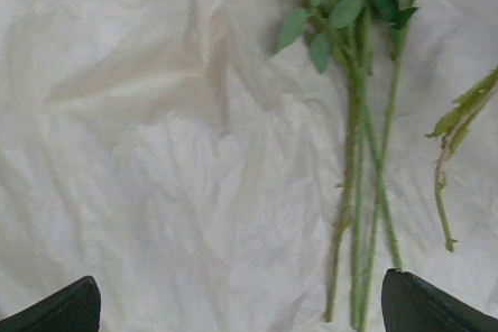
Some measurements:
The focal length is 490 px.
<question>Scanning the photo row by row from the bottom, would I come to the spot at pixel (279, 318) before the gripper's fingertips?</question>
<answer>Yes.</answer>
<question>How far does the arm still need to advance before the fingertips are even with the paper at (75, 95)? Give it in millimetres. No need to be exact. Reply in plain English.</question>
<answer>I'd say 173 mm.</answer>
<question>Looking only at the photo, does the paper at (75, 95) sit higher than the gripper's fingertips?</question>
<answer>Yes.</answer>
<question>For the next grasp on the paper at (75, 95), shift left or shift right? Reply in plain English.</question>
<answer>Left, as far as I can tell.</answer>
